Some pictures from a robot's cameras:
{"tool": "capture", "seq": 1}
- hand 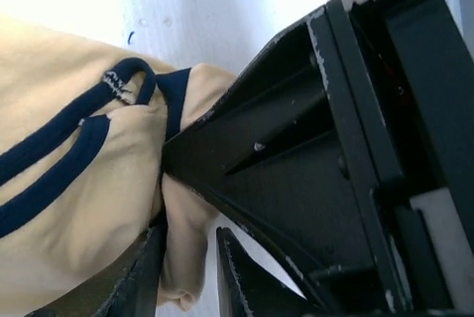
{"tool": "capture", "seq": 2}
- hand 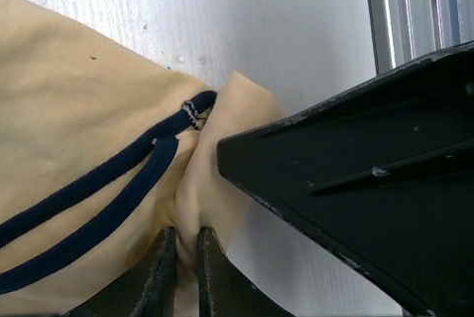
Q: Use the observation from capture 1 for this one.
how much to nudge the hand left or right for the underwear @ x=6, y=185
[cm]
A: Probably 5.8 centimetres to the left.
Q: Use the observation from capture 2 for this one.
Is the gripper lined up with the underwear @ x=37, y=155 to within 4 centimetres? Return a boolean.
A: false
